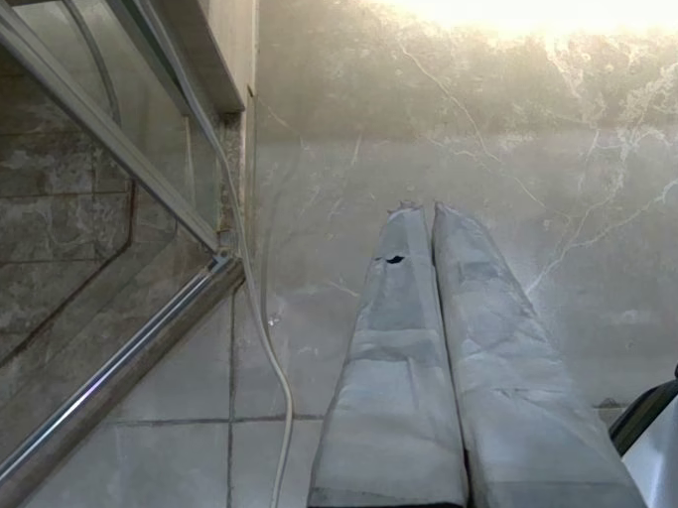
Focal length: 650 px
does the surface at (182, 6) exceed 26 cm in distance from the camera
Yes.

how far past the surface at (659, 463) is the surface at (375, 69), depth-wise
Use centimetres.
37.6

How far off is the surface at (319, 231) from the surface at (182, 6) in centimetres?
29.9

Depth estimate for the surface at (254, 292), please. Use centimetres.
76.2

What is the distance between the surface at (375, 69) and the surface at (659, 463), measured point to point in centimetres?
57.0

From the camera, how far is the surface at (267, 262) in centimetres?
77.2

